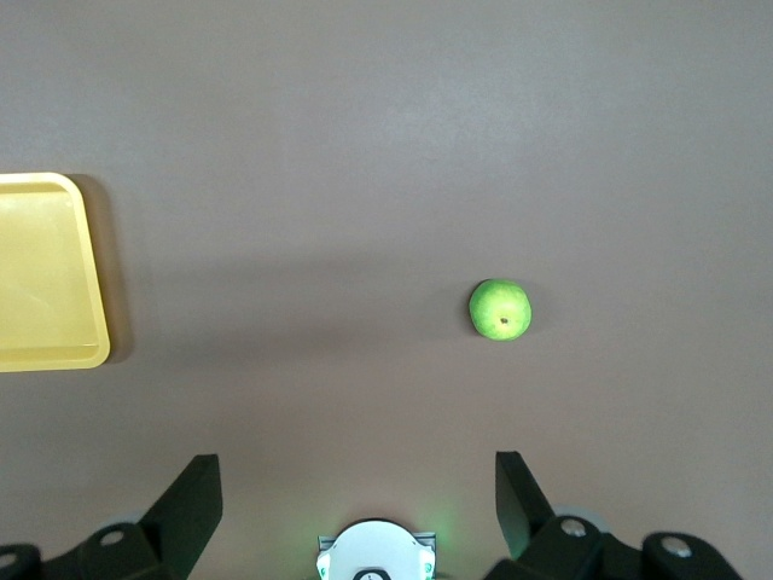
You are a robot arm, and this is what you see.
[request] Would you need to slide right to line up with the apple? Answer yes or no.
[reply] Yes.
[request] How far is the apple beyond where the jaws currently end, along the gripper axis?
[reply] 42.1 cm.
